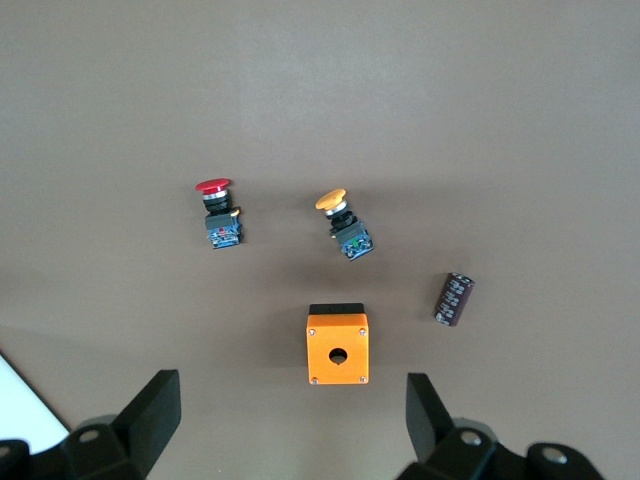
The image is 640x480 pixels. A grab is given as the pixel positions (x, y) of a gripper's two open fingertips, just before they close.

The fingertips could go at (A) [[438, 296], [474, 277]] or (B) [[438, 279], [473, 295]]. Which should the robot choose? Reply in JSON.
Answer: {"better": "B", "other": "slips"}

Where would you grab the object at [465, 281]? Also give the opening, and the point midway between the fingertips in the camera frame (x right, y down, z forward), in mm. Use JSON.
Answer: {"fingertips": [[433, 291], [468, 302]], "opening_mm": 49, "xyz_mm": [164, 71, 494]}

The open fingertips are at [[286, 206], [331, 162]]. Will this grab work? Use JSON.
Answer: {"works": false, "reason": "misses"}

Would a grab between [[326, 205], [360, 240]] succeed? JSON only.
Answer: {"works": false, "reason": "too_narrow"}

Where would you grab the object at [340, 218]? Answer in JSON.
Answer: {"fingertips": [[321, 235], [366, 211]]}

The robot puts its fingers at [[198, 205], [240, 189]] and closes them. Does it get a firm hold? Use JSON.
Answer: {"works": true}

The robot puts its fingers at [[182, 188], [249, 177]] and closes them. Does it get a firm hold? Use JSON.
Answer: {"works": true}

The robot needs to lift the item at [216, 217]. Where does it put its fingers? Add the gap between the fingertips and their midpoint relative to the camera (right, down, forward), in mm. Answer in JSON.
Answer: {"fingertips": [[201, 215], [248, 207]], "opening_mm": 59, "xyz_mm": [-118, -36, 468]}

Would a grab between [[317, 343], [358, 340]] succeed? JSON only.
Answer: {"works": false, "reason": "too_narrow"}

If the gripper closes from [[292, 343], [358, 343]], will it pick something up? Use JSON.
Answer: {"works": false, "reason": "finger_hits_object"}

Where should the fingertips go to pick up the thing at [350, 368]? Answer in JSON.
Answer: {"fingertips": [[302, 343], [373, 340]]}

